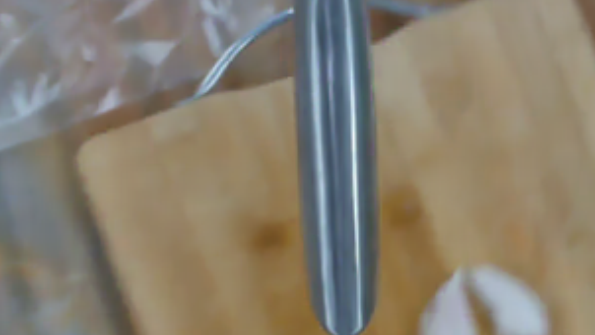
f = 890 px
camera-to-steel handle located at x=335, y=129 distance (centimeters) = 16.6
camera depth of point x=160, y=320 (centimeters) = 40.0
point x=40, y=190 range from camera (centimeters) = 42.5
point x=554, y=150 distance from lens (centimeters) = 39.2
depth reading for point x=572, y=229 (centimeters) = 38.9
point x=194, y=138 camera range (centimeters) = 40.5
